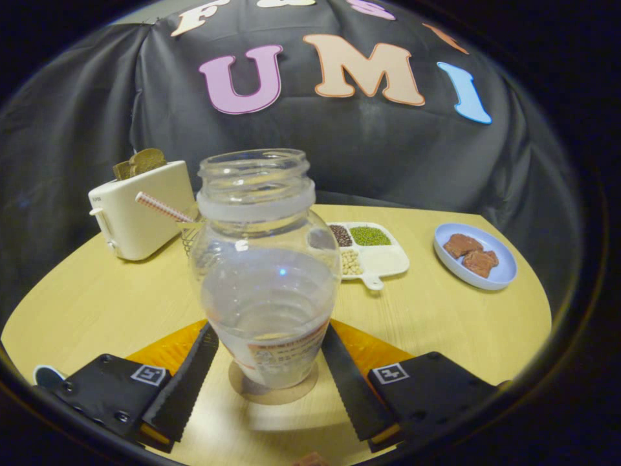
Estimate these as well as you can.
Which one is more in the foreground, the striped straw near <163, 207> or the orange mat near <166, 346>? orange mat
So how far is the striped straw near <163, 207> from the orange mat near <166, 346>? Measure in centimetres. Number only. 19.0
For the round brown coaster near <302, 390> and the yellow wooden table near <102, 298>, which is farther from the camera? yellow wooden table
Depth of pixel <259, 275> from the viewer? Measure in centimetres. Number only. 6.6
